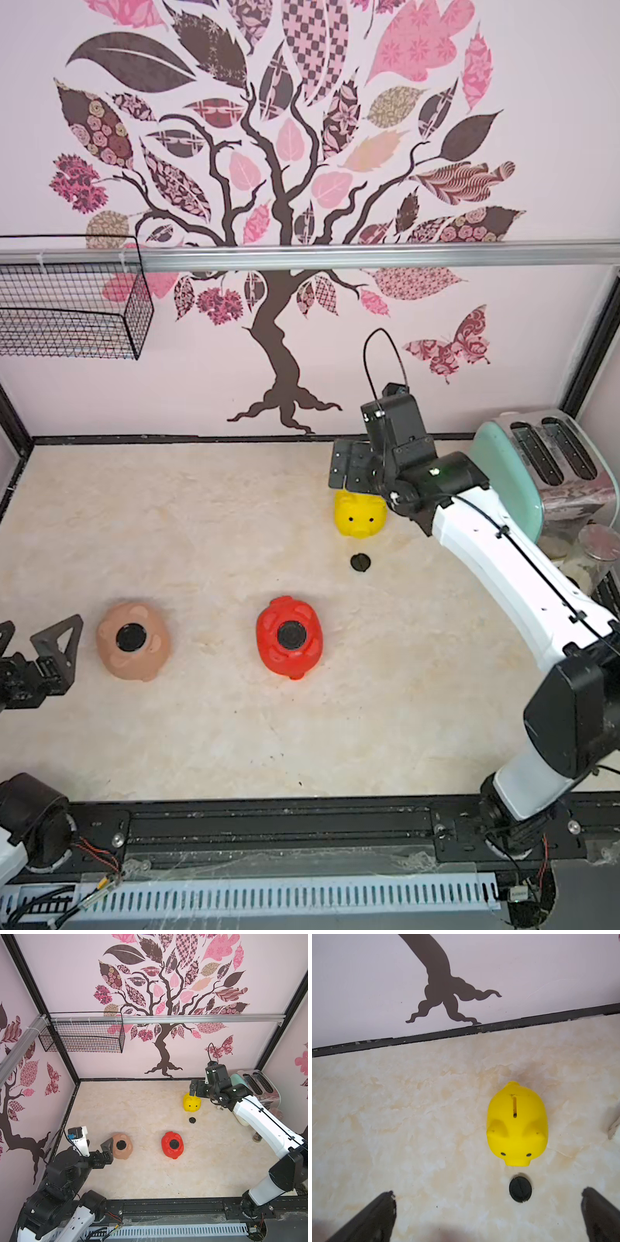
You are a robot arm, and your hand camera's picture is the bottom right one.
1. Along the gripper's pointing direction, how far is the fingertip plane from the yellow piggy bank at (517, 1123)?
16.0 cm
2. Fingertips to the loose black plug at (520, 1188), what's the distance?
25.6 cm
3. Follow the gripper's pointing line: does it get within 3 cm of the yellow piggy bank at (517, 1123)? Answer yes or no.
no
